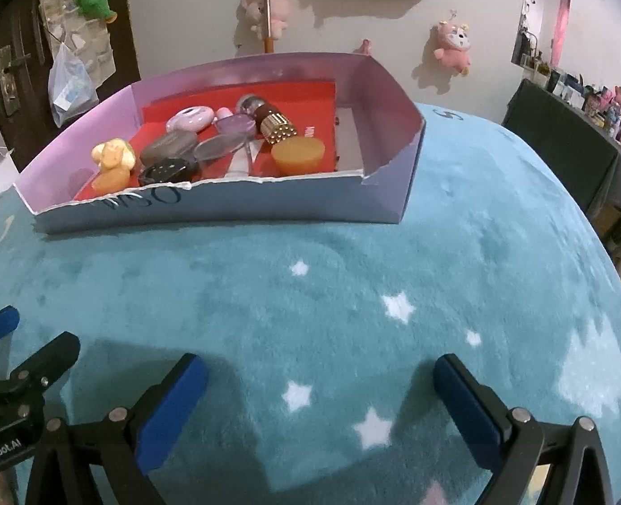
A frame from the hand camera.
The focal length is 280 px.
Question: How much distance lies between the spot at pixel (x=298, y=85) and the spot at pixel (x=464, y=383), point to point? Answer in cm. Answer in a sentence.
Answer: Going straight from the spot at pixel (x=298, y=85) to the spot at pixel (x=464, y=383) covers 31.7 cm.

Question: The spot at pixel (x=183, y=470) is how far from the camera? Answer in cm. Answer in a sentence.
Answer: Measured from the camera, the spot at pixel (x=183, y=470) is 7.6 cm away.

Question: Do you think the spot at pixel (x=518, y=125) or the spot at pixel (x=295, y=201) is closer to the camera? Answer in a sentence.
Answer: Of the spot at pixel (x=518, y=125) and the spot at pixel (x=295, y=201), the shallower in depth is the spot at pixel (x=295, y=201).

Question: Of the two, the spot at pixel (x=207, y=248) and the spot at pixel (x=464, y=383), which one is farther back? Answer in a sentence.
Answer: As for the spot at pixel (x=207, y=248) and the spot at pixel (x=464, y=383), the farther away is the spot at pixel (x=207, y=248).

